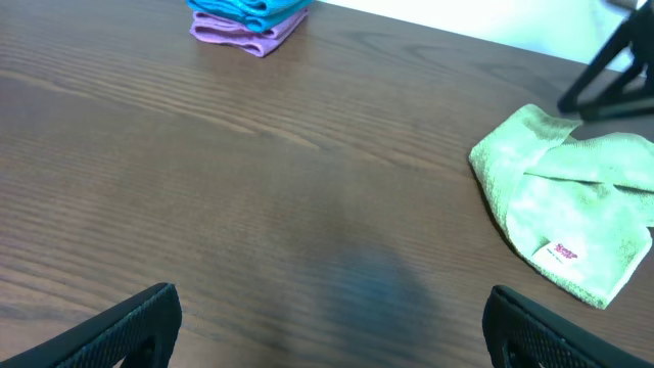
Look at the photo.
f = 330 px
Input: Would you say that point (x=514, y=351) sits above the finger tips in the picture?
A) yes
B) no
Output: B
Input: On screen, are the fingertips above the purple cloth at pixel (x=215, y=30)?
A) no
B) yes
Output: A
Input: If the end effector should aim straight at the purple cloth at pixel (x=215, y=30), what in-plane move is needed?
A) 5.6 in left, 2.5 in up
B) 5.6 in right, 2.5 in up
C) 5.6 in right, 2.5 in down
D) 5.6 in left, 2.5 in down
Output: A
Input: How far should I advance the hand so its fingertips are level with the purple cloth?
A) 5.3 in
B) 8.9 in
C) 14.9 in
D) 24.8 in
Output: C
